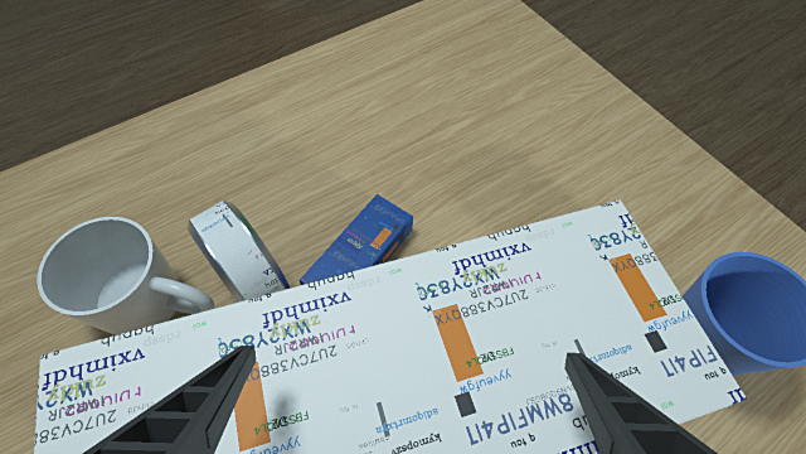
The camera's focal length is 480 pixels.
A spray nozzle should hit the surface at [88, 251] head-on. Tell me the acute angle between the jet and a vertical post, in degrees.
85
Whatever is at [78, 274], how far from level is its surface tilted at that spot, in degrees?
85
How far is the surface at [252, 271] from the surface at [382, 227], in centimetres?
11
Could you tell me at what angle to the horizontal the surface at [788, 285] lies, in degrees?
82
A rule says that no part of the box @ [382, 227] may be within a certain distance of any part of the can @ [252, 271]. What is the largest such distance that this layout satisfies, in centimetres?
1
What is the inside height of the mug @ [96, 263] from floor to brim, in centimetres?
6
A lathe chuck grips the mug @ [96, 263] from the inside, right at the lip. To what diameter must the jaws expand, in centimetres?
7
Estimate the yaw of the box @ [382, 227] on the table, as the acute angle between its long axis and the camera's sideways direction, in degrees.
54
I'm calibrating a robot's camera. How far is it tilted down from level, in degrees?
60
